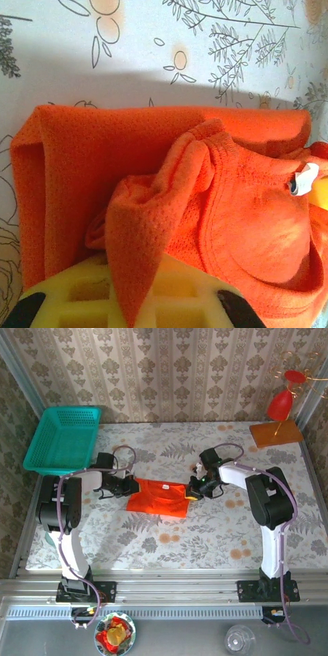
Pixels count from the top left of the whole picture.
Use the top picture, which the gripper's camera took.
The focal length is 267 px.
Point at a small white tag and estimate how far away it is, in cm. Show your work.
Location: (303, 179)
Edge pixels: (295, 195), (311, 163)
Size in pixels = √((311 − 295)² + (195 − 163)²) = 36 px
Real size ≈ 1.8 cm
Distance = focal length × real size / size in pixels = 267 × 1.8 / 36 = 13.4 cm
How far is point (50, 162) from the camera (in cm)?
7.0
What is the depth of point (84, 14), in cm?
8.4
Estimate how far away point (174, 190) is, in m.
0.069
